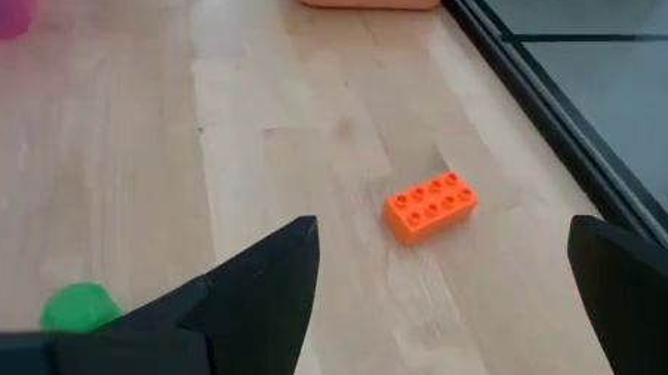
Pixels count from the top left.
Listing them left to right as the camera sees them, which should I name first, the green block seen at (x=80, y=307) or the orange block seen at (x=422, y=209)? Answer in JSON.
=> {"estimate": "the green block"}
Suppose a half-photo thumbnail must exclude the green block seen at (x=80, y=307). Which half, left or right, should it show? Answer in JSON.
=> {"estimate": "right"}
